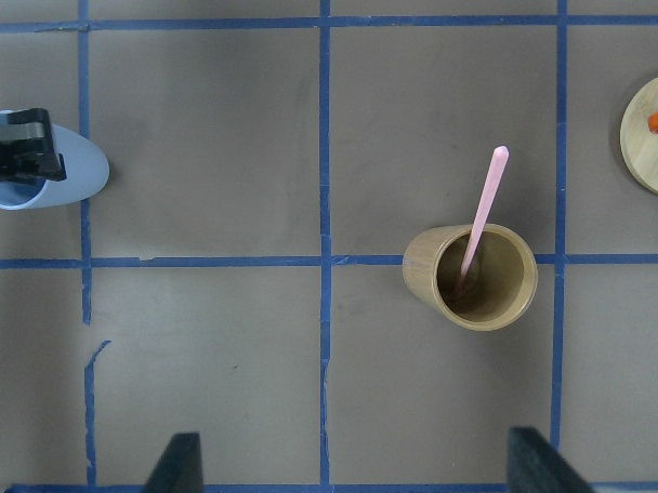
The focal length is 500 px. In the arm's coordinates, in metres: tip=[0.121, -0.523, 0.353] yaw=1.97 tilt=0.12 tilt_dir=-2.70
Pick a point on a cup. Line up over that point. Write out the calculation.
Cup: pixel (498, 292)
Going straight down, the gripper lands at: (329, 319)
Offset right in the picture ≈ 0.146 m
Offset up in the picture ≈ 0.027 m
Picture right, in the arm's axes = (cos(yaw), sin(yaw)) = (cos(1.97), sin(1.97)) = (-0.389, 0.921)
Picture up, in the arm's axes = (-sin(yaw), cos(yaw)) = (-0.921, -0.389)
Move = offset right × picture right + offset up × picture up = 0.146 × (-0.389, 0.921) + 0.027 × (-0.921, -0.389) = (-0.082, 0.124) m
Target = tip + move = (0.121, -0.523) + (-0.082, 0.124) = (0.039, -0.399) m
Distance to move = √((-0.082)² + 0.124²) = 0.149 m
Lined up to begin with (within 0.02 m)? 0.149 ≥ 0.02, so no
